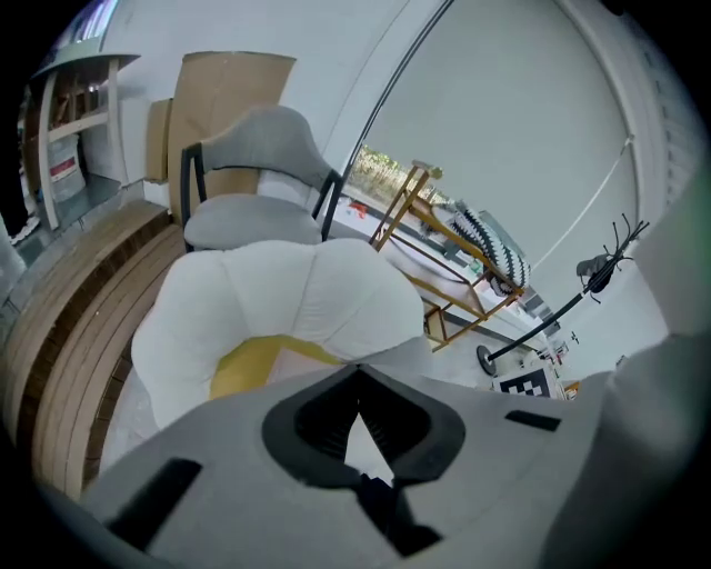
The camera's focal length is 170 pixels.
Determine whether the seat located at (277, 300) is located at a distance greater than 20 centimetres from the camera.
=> yes
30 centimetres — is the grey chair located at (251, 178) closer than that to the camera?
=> no
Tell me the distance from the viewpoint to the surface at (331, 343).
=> ~56.9 centimetres
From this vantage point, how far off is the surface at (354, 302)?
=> ~52.5 centimetres
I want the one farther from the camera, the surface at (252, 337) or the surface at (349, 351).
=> the surface at (349, 351)
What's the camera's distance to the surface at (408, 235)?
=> ~112.1 centimetres
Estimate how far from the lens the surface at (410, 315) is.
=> ~54.5 centimetres
